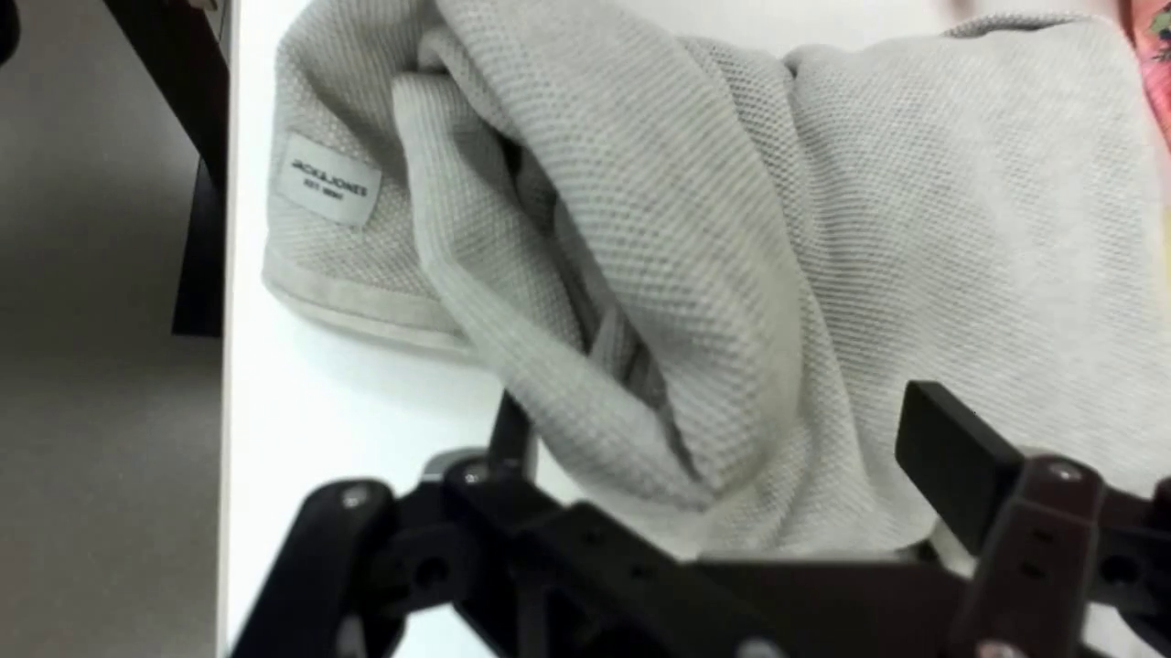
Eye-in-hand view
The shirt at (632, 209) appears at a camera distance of 13.5 centimeters.
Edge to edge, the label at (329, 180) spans 1.9 centimeters.
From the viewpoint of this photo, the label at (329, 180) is 19.9 centimeters away.
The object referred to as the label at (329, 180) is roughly 3.0 centimeters long.
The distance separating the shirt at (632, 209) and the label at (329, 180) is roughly 10.8 centimeters.
